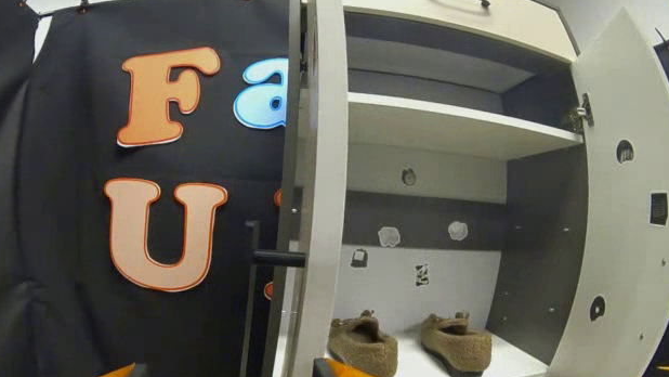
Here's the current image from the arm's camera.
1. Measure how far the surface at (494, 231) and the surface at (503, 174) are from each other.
The surface at (494, 231) and the surface at (503, 174) sit about 15.1 centimetres from each other.
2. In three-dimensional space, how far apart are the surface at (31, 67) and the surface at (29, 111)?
Measured point to point, the surface at (31, 67) and the surface at (29, 111) are 18.0 centimetres apart.
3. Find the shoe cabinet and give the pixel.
(458, 130)
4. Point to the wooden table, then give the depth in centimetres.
I don't see a wooden table.
